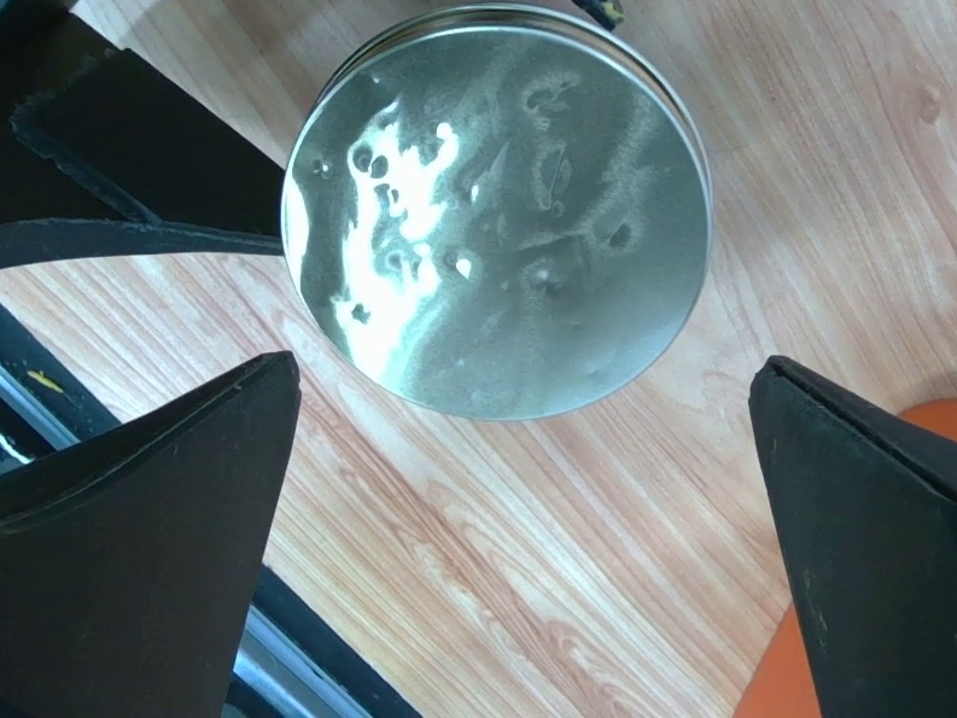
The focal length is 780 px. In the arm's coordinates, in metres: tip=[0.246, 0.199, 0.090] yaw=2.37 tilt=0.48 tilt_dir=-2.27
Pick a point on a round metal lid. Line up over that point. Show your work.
Round metal lid: at (497, 221)
Going straight down, the gripper lands at: (520, 359)
Offset right in the image ~ -0.004 m
Offset up in the image ~ 0.028 m
Image right, in the arm's axes = (cos(yaw), sin(yaw)) = (cos(2.37), sin(2.37)) = (-0.717, 0.697)
Image up, in the arm's axes = (-sin(yaw), cos(yaw)) = (-0.697, -0.717)
Move = offset right * image right + offset up * image up = -0.004 * (-0.717, 0.697) + 0.028 * (-0.697, -0.717) = (-0.017, -0.023) m
New position = tip + move = (0.246, 0.199) + (-0.017, -0.023) = (0.229, 0.176) m
Distance to move = sqrt((-0.017)**2 + (-0.023)**2) = 0.029 m
Lined up already (within 0.02 m)? 0.029 >= 0.02, so no
